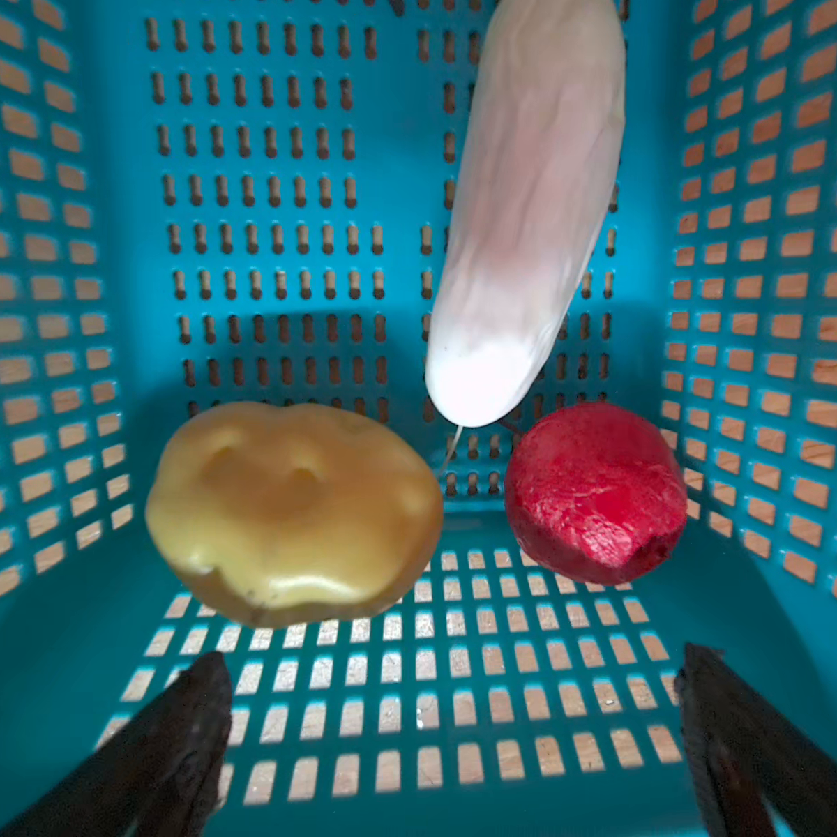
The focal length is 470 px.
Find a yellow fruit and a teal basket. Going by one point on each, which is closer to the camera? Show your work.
Yellow fruit: at (293, 503), depth ≈ 13.8 cm
Teal basket: at (130, 201), depth ≈ 16.4 cm
Depths: 13.8 < 16.4
Closer to the camera: yellow fruit
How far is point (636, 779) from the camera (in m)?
0.121
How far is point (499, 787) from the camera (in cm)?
11.9
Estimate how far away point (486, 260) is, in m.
0.135
